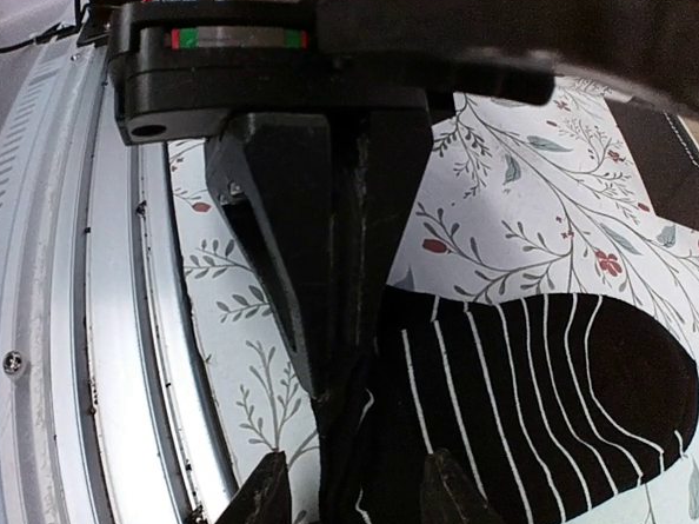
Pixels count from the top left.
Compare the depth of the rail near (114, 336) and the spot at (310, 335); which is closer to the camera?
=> The spot at (310, 335) is nearer.
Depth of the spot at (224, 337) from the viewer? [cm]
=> About 13.7 centimeters from the camera.
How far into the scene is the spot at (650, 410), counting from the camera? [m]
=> Looks like 0.115 meters.
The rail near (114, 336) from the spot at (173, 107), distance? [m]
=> Approximately 0.102 meters.
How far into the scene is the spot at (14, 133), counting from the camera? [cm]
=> Roughly 20.0 centimeters.
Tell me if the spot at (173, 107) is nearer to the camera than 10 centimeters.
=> yes
